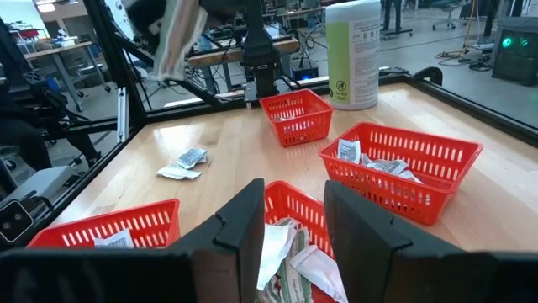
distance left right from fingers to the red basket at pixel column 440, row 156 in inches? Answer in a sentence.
The lateral shift required before the jaws line up with the red basket at pixel column 440, row 156 is 8.1 in to the right.

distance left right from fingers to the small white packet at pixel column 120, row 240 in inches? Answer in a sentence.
The lateral shift required before the jaws line up with the small white packet at pixel column 120, row 240 is 6.6 in to the left.

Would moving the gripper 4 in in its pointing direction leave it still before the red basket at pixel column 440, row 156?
Yes

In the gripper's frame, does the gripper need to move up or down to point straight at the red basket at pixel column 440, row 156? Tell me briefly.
It's down in the gripper's frame.

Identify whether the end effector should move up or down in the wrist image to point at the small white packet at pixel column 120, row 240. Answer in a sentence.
To point straight at the small white packet at pixel column 120, row 240, the robot's hand shifts in its camera picture down.

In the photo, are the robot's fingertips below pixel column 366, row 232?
No.

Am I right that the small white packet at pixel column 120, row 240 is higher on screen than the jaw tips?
No.

